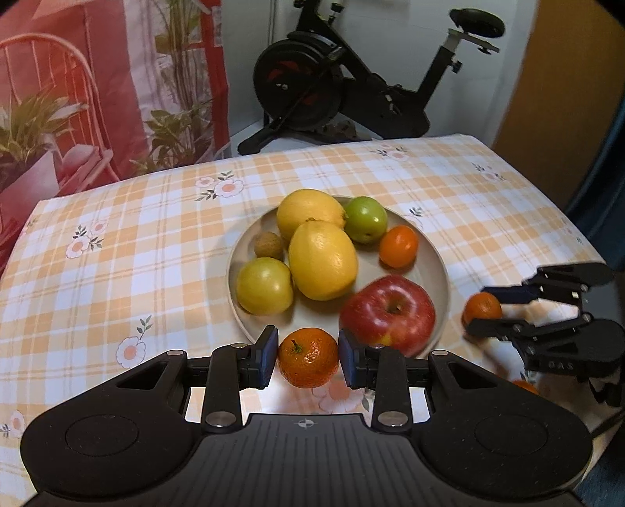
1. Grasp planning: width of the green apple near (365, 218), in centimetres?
4.2
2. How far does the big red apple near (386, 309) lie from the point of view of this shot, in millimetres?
186
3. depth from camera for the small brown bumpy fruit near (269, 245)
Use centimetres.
25.9
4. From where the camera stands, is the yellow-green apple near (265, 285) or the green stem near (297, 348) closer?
green stem
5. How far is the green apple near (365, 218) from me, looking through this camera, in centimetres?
26.8
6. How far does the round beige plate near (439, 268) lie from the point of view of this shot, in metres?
0.254
